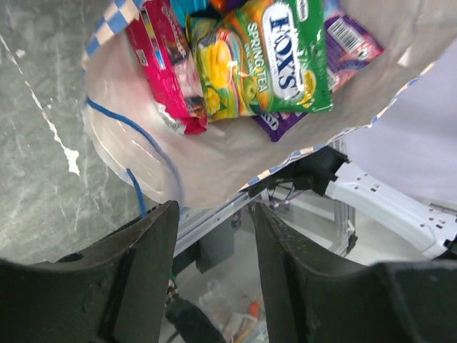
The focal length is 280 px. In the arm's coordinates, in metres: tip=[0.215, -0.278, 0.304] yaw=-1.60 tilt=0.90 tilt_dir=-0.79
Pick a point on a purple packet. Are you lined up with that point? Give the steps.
Purple packet: pixel (348, 43)
Where the gripper would land if lowered vertically: (86, 143)
Gap right in the picture ≈ 0.231 m
Gap up in the picture ≈ 0.117 m
Picture right, in the arm's axes = (cos(yaw), sin(yaw)) = (cos(-1.60), sin(-1.60)) = (-0.029, -1.000)
Picture up, in the arm's axes = (-sin(yaw), cos(yaw)) = (1.000, -0.029)
Move = gap right * picture right + gap up * picture up = 0.231 * (-0.029, -1.000) + 0.117 * (1.000, -0.029) = (0.110, -0.234) m
New position = tip + move = (0.215, -0.278) + (0.110, -0.234) = (0.325, -0.512) m
Distance to move = sqrt(0.110^2 + (-0.234)^2) = 0.259 m
Lined up (within 0.02 m)? 0.259 >= 0.02, so no
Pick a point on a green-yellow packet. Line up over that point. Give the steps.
Green-yellow packet: pixel (264, 57)
Where the gripper would land if lowered vertically: (86, 143)
Gap right in the picture ≈ 0.163 m
Gap up in the picture ≈ 0.102 m
Picture right, in the arm's axes = (cos(yaw), sin(yaw)) = (cos(-1.60), sin(-1.60)) = (-0.029, -1.000)
Picture up, in the arm's axes = (-sin(yaw), cos(yaw)) = (1.000, -0.029)
Move = gap right * picture right + gap up * picture up = 0.163 * (-0.029, -1.000) + 0.102 * (1.000, -0.029) = (0.097, -0.166) m
New position = tip + move = (0.215, -0.278) + (0.097, -0.166) = (0.312, -0.444) m
Distance to move = sqrt(0.097^2 + (-0.166)^2) = 0.192 m
Lined up already (within 0.02 m)? 0.192 >= 0.02, so no
